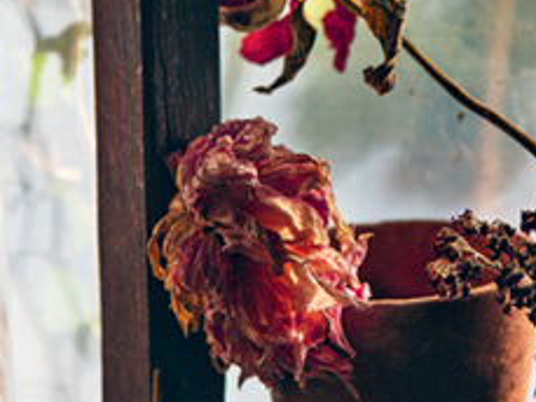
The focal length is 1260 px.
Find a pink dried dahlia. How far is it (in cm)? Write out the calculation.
Position in the image: (258, 255)
Edge pixels: (214, 129), (303, 382)
Size in pixels = sqrt((303 - 214)**2 + (382 - 129)**2) = 268 px
Physical size ~ 7.9 cm
Depth = focal length * physical size / size in pixels = 1260 * 7.9 / 268 = 37.1 cm
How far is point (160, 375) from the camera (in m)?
0.413
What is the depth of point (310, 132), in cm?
46.1
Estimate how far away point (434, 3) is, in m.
0.456
